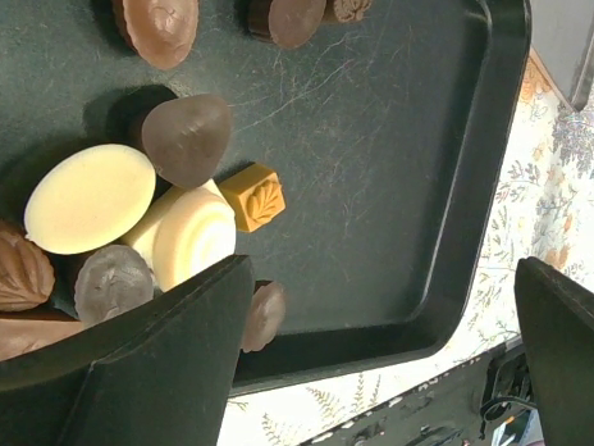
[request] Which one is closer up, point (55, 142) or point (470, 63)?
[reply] Point (55, 142), by the look of it.
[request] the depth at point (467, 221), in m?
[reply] Somewhere near 0.353 m.
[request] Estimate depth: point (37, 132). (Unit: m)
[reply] It's about 0.179 m away.
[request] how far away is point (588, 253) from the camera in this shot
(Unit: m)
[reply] 0.624 m from the camera.
